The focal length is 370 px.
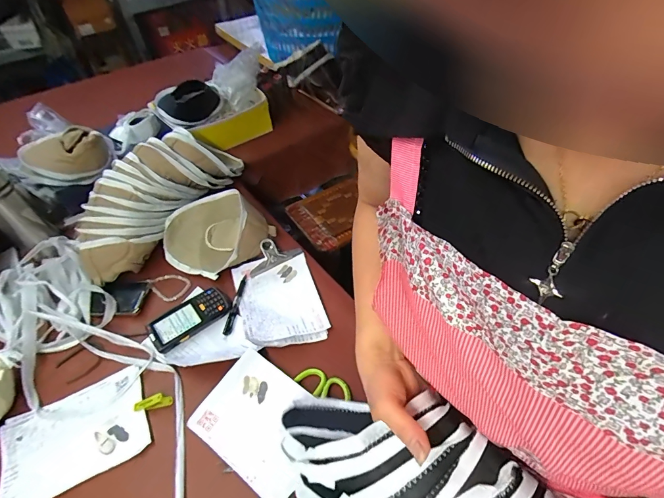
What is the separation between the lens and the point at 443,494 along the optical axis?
1.012 ft

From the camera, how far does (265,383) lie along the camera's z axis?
60.5cm

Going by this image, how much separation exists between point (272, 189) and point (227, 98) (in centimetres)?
28.2

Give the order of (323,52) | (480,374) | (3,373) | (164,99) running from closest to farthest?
(480,374) → (3,373) → (164,99) → (323,52)

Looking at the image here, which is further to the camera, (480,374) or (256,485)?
(256,485)

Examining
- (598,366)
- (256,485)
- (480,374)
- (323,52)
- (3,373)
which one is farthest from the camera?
(323,52)

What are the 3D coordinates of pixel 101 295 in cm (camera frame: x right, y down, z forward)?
(-44.9, 9.2, 71.7)

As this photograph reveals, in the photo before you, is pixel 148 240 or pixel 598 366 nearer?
pixel 598 366

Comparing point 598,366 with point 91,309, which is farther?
point 91,309

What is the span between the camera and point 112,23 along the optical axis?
1722mm

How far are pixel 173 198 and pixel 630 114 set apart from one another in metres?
0.782

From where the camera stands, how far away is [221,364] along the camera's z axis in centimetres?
60.1

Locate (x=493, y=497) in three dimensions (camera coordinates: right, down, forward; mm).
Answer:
(135, 208, 309)

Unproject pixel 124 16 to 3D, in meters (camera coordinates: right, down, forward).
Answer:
(-1.007, -1.128, 1.786)

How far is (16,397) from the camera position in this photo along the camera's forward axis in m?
0.612

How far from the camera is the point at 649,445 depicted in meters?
0.187

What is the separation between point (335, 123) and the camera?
1.246 metres

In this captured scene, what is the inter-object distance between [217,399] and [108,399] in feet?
0.636

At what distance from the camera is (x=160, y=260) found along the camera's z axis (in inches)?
30.80

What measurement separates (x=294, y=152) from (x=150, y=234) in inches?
21.44

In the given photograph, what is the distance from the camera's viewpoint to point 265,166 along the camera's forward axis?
42.86 inches

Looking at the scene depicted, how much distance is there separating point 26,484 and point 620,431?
73.8 cm

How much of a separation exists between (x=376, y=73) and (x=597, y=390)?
232 mm
